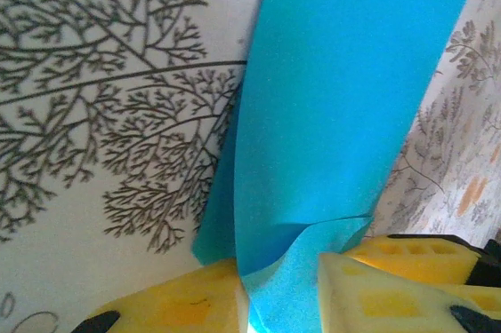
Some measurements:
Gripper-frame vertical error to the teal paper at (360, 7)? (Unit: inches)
2.5 up
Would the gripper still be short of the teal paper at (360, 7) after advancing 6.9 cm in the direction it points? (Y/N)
N
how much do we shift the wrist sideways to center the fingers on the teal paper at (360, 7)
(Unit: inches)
0.8 to the right
